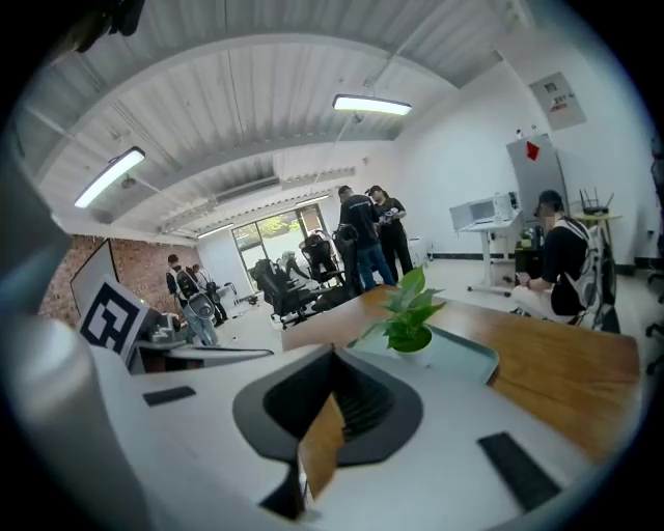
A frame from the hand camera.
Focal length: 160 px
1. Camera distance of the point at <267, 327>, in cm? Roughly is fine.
268cm
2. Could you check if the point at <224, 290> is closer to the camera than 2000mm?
no
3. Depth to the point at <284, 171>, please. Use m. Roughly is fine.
3.32m
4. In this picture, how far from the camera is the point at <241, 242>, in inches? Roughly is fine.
181in
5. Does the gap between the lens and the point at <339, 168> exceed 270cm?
yes
